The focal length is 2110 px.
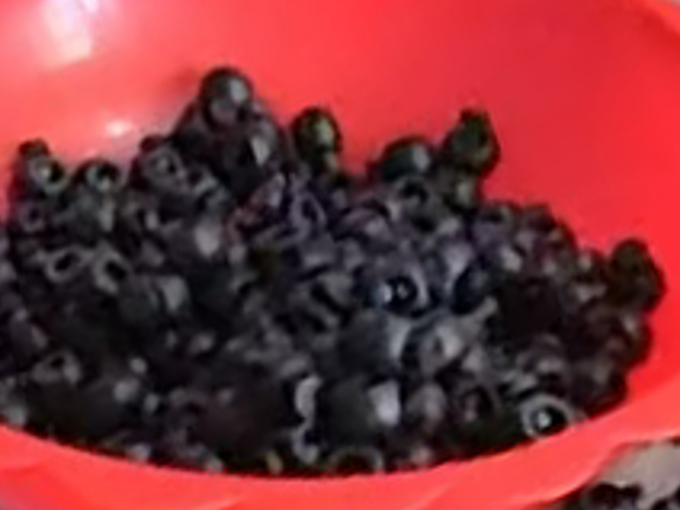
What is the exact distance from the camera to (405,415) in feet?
1.384

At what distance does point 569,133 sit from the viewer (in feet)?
1.849

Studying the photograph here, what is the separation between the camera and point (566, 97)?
563 millimetres

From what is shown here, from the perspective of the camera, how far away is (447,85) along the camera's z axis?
0.571 m

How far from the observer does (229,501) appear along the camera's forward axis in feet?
1.286

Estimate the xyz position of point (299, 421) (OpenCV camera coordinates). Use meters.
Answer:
(-0.008, 0.033, 0.425)

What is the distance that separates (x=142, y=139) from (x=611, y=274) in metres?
0.140

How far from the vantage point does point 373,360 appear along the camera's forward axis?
428mm

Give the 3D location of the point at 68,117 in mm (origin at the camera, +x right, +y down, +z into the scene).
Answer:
(-72, -37, 558)

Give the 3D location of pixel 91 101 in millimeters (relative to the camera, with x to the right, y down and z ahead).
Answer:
(-66, -41, 560)

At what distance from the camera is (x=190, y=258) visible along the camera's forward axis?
1.579ft

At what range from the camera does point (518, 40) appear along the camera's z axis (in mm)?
564

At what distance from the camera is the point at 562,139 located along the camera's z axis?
564 millimetres
